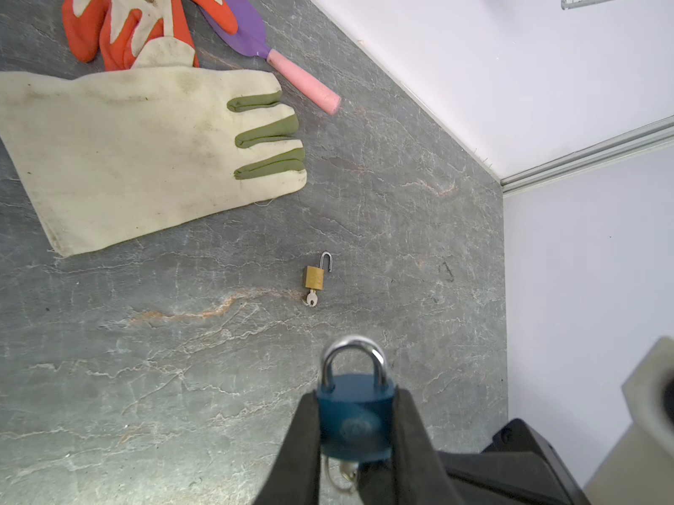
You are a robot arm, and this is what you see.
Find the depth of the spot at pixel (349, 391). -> 9.0 cm
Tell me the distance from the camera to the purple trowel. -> 36.6 cm
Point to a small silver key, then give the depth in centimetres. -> (349, 472), 6.3 cm
